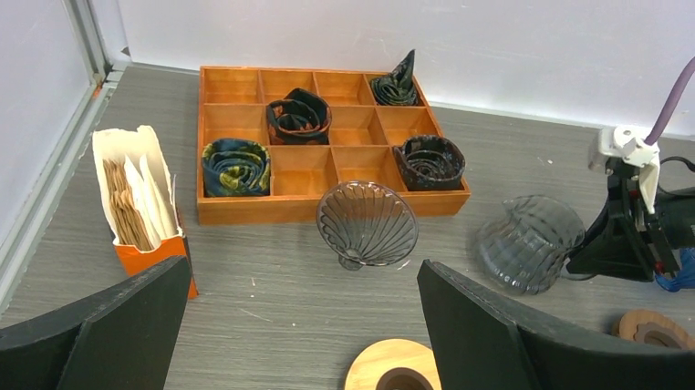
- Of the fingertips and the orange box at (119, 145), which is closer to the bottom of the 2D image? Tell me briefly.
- The fingertips are nearer the bottom of the 2D image than the orange box at (119, 145).
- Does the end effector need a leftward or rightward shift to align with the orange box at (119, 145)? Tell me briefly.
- Left, no doubt.
